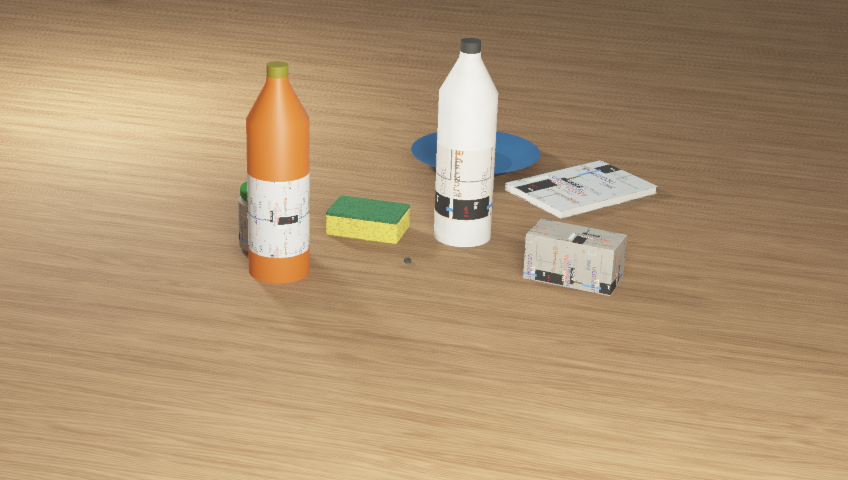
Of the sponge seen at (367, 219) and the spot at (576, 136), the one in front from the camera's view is the sponge seen at (367, 219).
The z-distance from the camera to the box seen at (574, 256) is 2.09 m.
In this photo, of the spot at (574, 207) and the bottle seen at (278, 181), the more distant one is the spot at (574, 207).
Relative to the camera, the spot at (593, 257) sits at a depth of 2.08 m.
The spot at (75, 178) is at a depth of 2.44 m.
